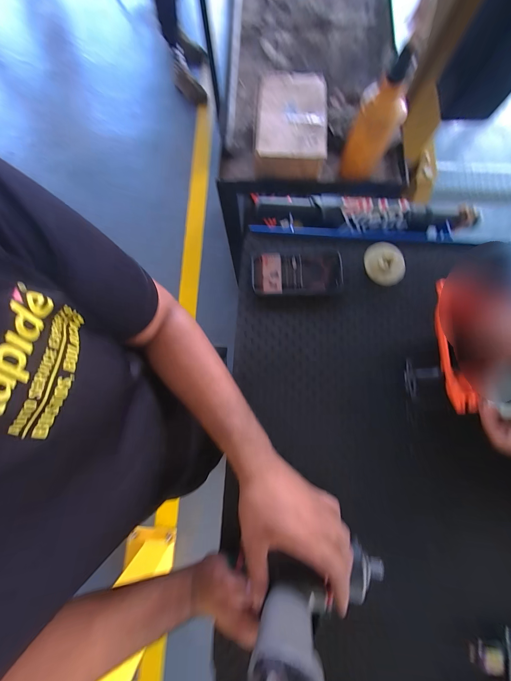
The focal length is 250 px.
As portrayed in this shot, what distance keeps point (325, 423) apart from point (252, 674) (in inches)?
10.28

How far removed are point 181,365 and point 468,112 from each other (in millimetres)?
1195

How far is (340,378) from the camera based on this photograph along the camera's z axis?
0.40 metres

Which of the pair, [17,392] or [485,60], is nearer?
[17,392]

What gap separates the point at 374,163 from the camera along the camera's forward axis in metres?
0.61

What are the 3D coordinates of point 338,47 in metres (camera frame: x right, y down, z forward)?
(0.234, -0.827, 0.707)

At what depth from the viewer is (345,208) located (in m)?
0.48

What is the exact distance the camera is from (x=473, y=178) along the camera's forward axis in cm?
153.5

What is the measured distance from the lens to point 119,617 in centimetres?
28.4

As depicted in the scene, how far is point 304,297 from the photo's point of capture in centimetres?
41.5

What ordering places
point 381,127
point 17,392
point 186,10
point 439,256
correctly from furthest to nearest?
point 186,10, point 381,127, point 439,256, point 17,392

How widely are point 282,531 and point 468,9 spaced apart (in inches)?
56.83

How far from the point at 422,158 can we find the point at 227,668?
1837 mm

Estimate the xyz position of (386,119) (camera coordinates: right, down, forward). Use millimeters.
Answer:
(259, -439, 498)

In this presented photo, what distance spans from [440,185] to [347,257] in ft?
5.93

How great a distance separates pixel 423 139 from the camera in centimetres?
115.9

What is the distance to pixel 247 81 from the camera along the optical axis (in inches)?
26.74

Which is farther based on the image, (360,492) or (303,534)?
(360,492)

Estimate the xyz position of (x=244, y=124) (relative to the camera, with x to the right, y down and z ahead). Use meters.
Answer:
(-0.028, -0.573, 0.664)

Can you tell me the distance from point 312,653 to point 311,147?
0.77 meters

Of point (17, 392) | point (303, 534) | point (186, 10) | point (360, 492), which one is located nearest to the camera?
point (17, 392)

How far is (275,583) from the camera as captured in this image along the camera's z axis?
10.34 inches

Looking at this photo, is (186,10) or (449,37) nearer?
(449,37)
